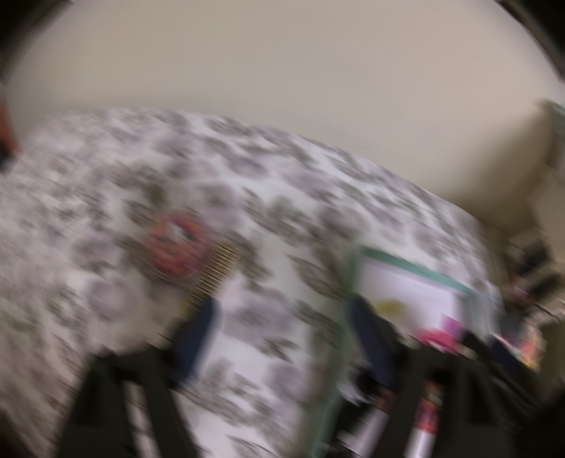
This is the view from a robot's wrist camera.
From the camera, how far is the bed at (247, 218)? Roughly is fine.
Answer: 0.24 m.
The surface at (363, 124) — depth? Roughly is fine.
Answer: 0.31 m.
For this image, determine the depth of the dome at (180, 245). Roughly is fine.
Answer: 0.19 m.
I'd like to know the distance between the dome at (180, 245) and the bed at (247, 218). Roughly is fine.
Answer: 0.08 m.
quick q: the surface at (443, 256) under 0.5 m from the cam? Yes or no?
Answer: Yes.
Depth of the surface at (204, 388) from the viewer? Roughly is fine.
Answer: 0.15 m.
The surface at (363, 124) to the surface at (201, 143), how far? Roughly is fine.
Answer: 0.27 m.
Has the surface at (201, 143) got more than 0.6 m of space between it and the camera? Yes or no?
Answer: No.
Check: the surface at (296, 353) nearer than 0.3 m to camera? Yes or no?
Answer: Yes.
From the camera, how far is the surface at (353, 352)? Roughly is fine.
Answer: 0.19 m.
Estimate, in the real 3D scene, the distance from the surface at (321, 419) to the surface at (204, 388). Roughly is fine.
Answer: 0.11 m.
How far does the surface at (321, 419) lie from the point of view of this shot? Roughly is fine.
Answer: 0.15 m.
